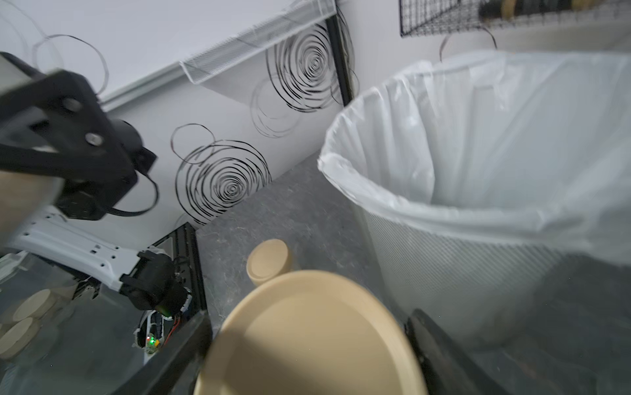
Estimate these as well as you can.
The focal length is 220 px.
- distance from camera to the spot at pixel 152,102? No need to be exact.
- The spot at pixel 152,102 is at a depth of 0.59 m.
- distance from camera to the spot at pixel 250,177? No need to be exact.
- The spot at pixel 250,177 is at a depth of 0.82 m.
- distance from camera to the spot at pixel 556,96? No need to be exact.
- The spot at pixel 556,96 is at a depth of 0.23 m.
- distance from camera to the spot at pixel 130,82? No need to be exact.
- The spot at pixel 130,82 is at a depth of 0.55 m.
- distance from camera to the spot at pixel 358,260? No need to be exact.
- The spot at pixel 358,260 is at a depth of 0.46 m.
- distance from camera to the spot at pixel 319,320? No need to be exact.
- The spot at pixel 319,320 is at a depth of 0.09 m.
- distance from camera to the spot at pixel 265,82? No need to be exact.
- Seen from the camera, the spot at pixel 265,82 lies at a depth of 0.72 m.
